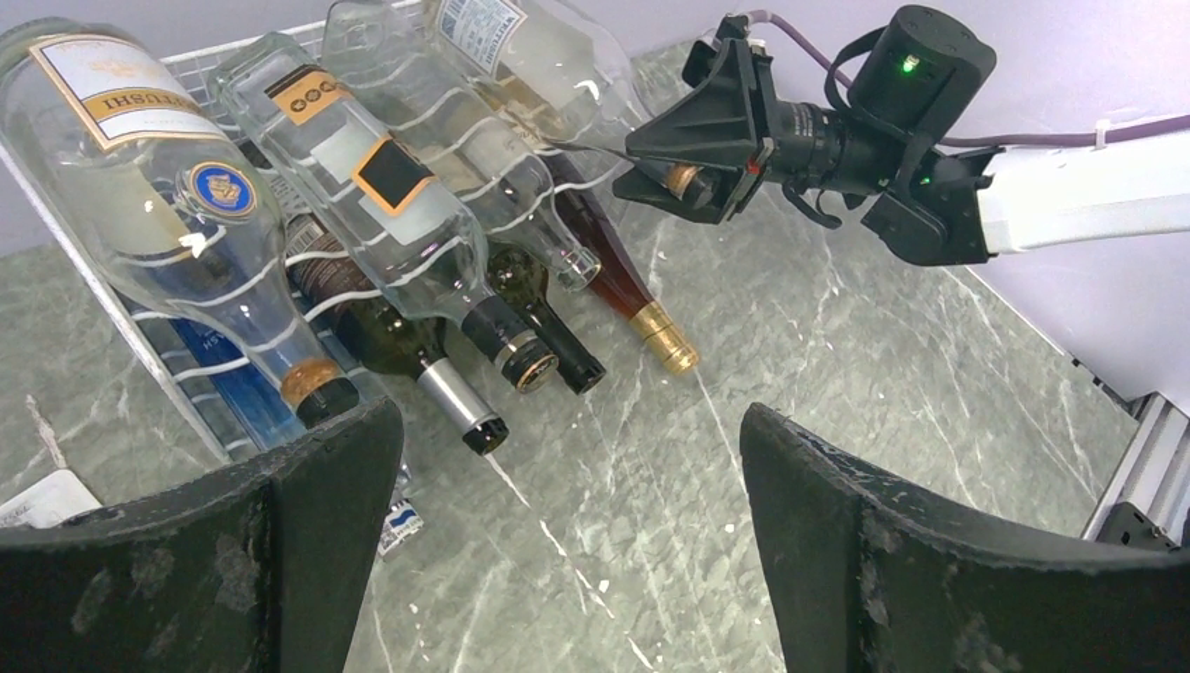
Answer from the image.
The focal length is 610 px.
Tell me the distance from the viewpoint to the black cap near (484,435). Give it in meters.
It's roughly 0.403m from the lens.
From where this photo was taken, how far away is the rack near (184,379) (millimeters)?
The rack near (184,379) sits about 309mm away.
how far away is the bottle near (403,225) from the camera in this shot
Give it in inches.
Close to 12.9in.
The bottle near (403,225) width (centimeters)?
Around 6.3cm across.
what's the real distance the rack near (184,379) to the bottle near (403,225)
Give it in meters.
0.137m
